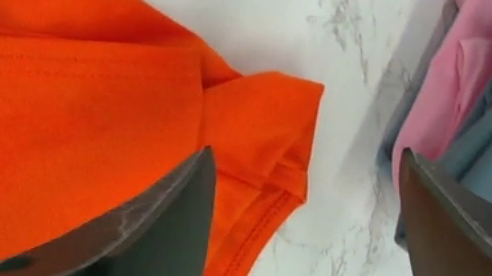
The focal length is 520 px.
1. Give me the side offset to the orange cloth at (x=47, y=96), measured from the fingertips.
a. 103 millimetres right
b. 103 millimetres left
b.
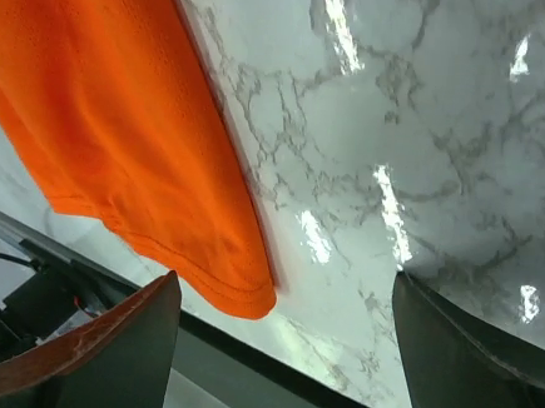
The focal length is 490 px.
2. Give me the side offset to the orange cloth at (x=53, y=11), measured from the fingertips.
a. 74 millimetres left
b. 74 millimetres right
a.
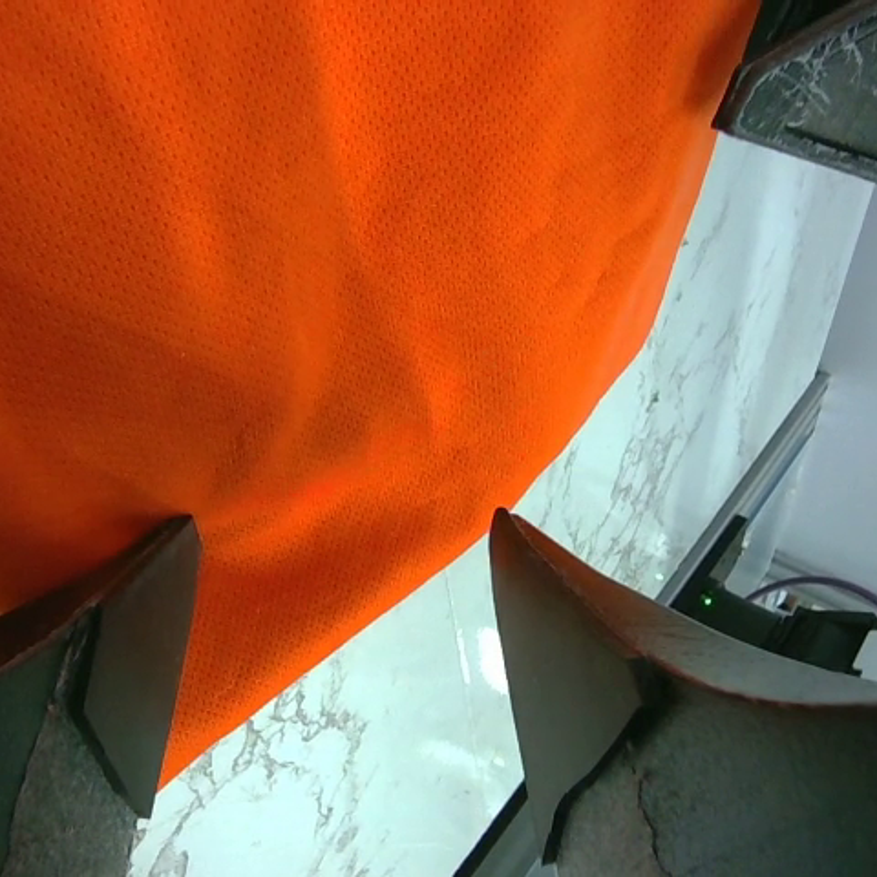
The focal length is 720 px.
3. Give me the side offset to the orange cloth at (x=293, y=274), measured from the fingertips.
7 millimetres left
